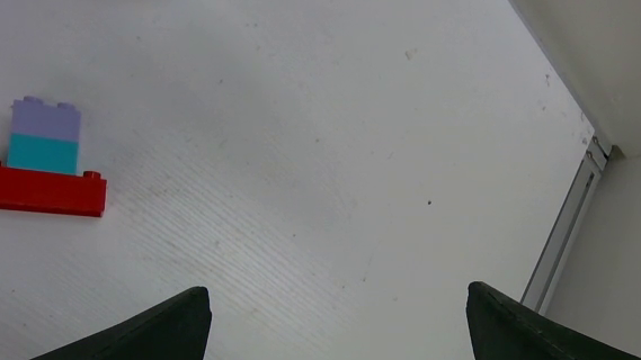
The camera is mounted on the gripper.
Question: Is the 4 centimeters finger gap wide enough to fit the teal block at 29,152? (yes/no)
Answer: yes

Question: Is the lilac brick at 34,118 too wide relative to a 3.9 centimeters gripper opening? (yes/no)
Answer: no

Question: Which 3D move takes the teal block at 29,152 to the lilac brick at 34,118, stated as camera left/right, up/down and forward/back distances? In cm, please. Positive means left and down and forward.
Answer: (-0.1, -1.9, 0.2)

